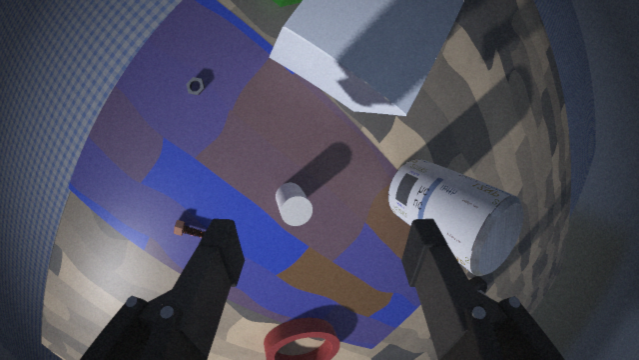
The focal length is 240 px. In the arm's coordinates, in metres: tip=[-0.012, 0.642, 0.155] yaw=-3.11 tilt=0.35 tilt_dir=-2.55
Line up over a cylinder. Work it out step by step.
Cylinder: pixel (294, 204)
Going straight down, the gripper lands at: (284, 175)
Offset right in the image ≈ 0.002 m
Offset up in the image ≈ -0.013 m
Image right, in the arm's axes = (cos(yaw), sin(yaw)) = (cos(-3.11), sin(-3.11)) = (-1.000, -0.032)
Image up, in the arm's axes = (-sin(yaw), cos(yaw)) = (0.032, -1.000)
Move = offset right · image right + offset up · image up = 0.002 · (-1.000, -0.032) + (-0.013) · (0.032, -1.000) = (-0.002, 0.013) m
New position = tip + move = (-0.012, 0.642) + (-0.002, 0.013) = (-0.014, 0.655) m
Length of the move = √((-0.002)² + 0.013²) = 0.013 m
Lined up before moving (within 0.02 m)? 0.013 < 0.02, so yes
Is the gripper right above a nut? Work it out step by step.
Nut: pixel (191, 83)
Going straight down, the gripper lands at: (284, 175)
Offset right in the image ≈ -0.072 m
Offset up in the image ≈ 0.081 m
Image right, in the arm's axes = (cos(yaw), sin(yaw)) = (cos(-3.11), sin(-3.11)) = (-1.000, -0.032)
Image up, in the arm's axes = (-sin(yaw), cos(yaw)) = (0.032, -1.000)
Move = offset right · image right + offset up · image up = -0.072 · (-1.000, -0.032) + 0.081 · (0.032, -1.000) = (0.075, -0.079) m
New position = tip + move = (-0.012, 0.642) + (0.075, -0.079) = (0.063, 0.563) m
Length of the move = √(0.075² + (-0.079)²) = 0.109 m
Lined up (within 0.02 m)? 0.109 ≥ 0.02, so no
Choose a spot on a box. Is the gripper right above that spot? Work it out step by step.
Box: pixel (366, 48)
Going straight down, the gripper lands at: (284, 175)
Offset right in the image ≈ 0.035 m
Offset up in the image ≈ 0.090 m
Image right, in the arm's axes = (cos(yaw), sin(yaw)) = (cos(-3.11), sin(-3.11)) = (-1.000, -0.032)
Image up, in the arm's axes = (-sin(yaw), cos(yaw)) = (0.032, -1.000)
Move = offset right · image right + offset up · image up = 0.035 · (-1.000, -0.032) + 0.090 · (0.032, -1.000) = (-0.032, -0.091) m
New position = tip + move = (-0.012, 0.642) + (-0.032, -0.091) = (-0.044, 0.551) m
Length of the move = √((-0.032)² + (-0.091)²) = 0.096 m
Lined up (within 0.02 m)? 0.096 ≥ 0.02, so no
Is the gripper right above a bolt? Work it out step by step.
Bolt: pixel (187, 229)
Going straight down, the gripper lands at: (284, 175)
Offset right in the image ≈ -0.090 m
Offset up in the image ≈ -0.037 m
Image right, in the arm's axes = (cos(yaw), sin(yaw)) = (cos(-3.11), sin(-3.11)) = (-1.000, -0.032)
Image up, in the arm's axes = (-sin(yaw), cos(yaw)) = (0.032, -1.000)
Move = offset right · image right + offset up · image up = -0.090 · (-1.000, -0.032) + (-0.037) · (0.032, -1.000) = (0.089, 0.040) m
New position = tip + move = (-0.012, 0.642) + (0.089, 0.040) = (0.077, 0.682) m
Length of the move = √(0.089² + 0.040²) = 0.098 m
Lined up (within 0.02 m)? 0.098 ≥ 0.02, so no
